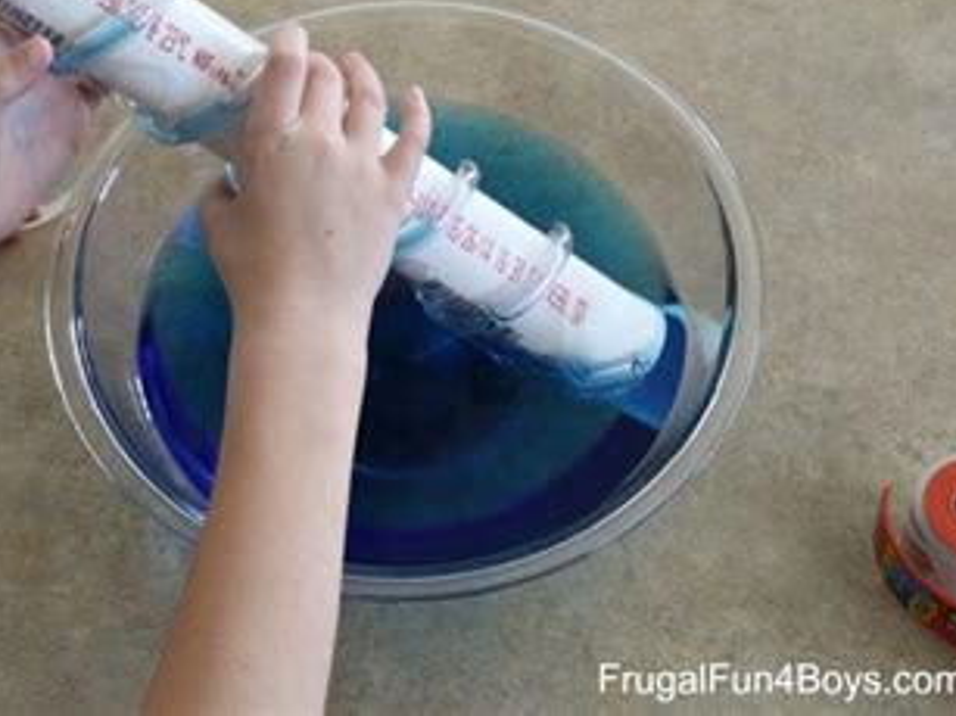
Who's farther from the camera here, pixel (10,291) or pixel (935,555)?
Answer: That would be pixel (10,291).
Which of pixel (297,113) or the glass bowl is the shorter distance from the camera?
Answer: Pixel (297,113) is closer.
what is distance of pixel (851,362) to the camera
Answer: That's 868mm.
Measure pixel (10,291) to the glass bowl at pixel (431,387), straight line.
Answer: Just about 200mm.
